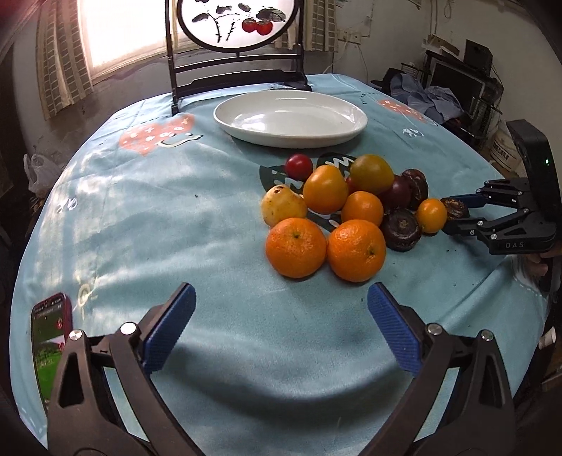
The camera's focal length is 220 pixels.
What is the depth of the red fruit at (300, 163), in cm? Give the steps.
Real size ≈ 3.0 cm
Edges: (294, 179), (304, 154)
Size in the image = sqrt((304 - 294)^2 + (179 - 154)^2) = 27 px
Depth = focal length * real size / size in the image = 220 * 3.0 / 27 = 24.4 cm
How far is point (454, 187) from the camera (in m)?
0.25
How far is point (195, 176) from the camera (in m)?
0.24
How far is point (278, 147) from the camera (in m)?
0.28
